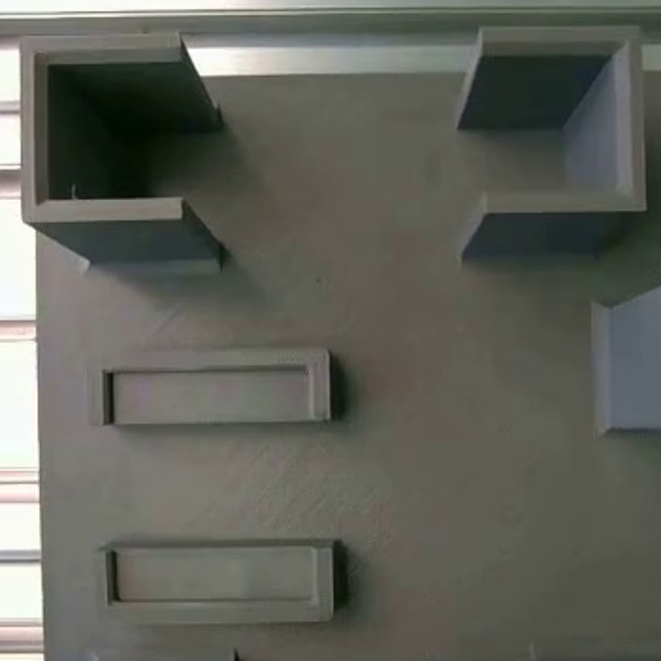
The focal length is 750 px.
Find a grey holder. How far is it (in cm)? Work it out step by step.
Location: (564, 85)
Edge pixels: (548, 29), (554, 255)
Size in pixels = sqrt((554 - 548)**2 + (255 - 29)**2) = 226 px
Physical size ~ 4.9 cm
Depth = focal length * physical size / size in pixels = 750 * 4.9 / 226 = 16.3 cm
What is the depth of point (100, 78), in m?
0.158
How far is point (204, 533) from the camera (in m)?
0.186
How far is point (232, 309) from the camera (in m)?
0.186
